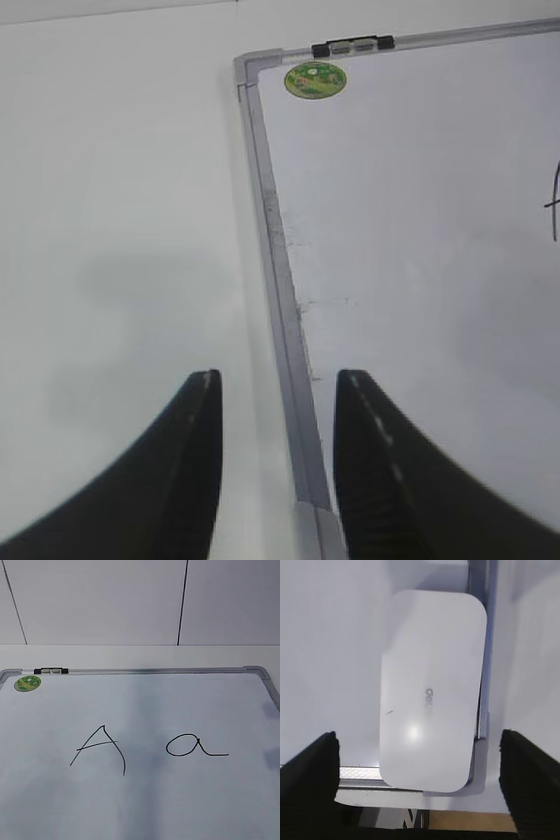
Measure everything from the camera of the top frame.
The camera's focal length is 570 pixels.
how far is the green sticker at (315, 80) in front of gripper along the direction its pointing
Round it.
44cm.

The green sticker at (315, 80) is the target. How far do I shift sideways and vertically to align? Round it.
4cm to the right and 4cm up.

